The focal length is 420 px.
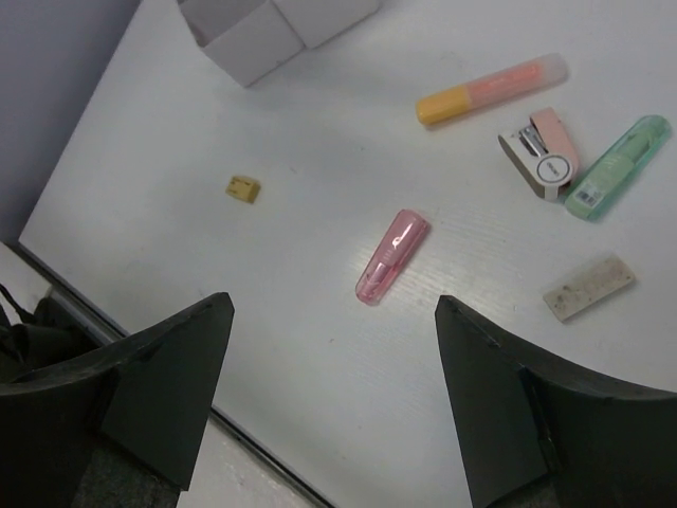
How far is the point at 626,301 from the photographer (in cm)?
27.1

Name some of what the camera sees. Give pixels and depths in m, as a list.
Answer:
- pink marker (391, 255): 0.339 m
- bench (264, 349): 0.383 m

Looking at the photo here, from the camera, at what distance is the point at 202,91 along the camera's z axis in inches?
20.48

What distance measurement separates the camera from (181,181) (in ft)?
1.618

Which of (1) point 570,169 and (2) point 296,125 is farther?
(2) point 296,125

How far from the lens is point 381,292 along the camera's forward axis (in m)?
0.344

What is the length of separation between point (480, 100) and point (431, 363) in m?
0.216

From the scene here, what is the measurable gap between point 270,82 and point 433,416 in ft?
1.267

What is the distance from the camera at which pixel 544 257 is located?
0.300 meters

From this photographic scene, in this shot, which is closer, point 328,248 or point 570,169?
point 570,169

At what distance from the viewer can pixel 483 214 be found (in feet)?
1.073

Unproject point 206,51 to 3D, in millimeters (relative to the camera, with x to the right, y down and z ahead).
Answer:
(-146, -207, 426)

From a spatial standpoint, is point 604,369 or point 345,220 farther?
point 345,220

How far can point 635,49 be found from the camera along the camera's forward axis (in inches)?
12.17

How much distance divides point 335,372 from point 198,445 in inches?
9.20

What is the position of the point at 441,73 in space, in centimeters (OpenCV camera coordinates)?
(8.6, -16.2, 37.7)

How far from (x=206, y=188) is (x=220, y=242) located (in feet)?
0.241

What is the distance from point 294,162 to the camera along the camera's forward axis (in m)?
0.425
